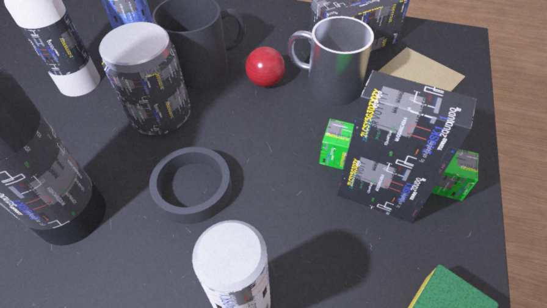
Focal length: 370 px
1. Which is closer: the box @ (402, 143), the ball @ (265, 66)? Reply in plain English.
It's the box.
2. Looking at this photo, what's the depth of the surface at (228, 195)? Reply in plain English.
Its depth is about 435 mm.
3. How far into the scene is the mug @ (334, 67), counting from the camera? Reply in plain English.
That's 477 mm.
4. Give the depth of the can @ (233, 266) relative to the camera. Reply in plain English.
Close to 257 mm.
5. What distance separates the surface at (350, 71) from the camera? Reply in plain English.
Close to 481 mm.
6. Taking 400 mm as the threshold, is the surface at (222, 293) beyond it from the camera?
no
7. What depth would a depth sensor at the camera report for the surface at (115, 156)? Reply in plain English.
483 mm.
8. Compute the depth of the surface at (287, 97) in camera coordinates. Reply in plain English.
Looks like 542 mm.
